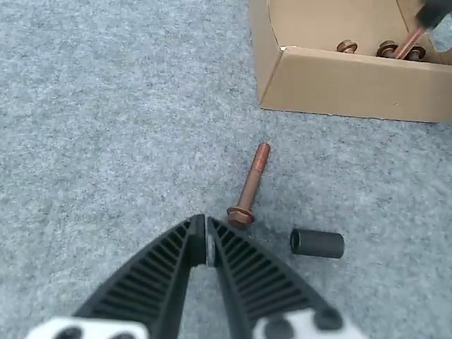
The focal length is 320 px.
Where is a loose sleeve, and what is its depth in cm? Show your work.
Location: (317, 244)
Opposite edges: (290, 240), (344, 246)
Size in pixels = √((344 − 290)² + (246 − 240)²) = 54 px
Actual size ≈ 3.7 cm
Depth = focal length × actual size ÷ size in pixels = 320 × 3.7 ÷ 54 = 21.9 cm
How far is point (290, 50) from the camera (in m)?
0.226
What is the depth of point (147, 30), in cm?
29.9
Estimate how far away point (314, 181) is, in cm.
26.1
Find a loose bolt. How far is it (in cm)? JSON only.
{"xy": [252, 185], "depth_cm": 23.9}
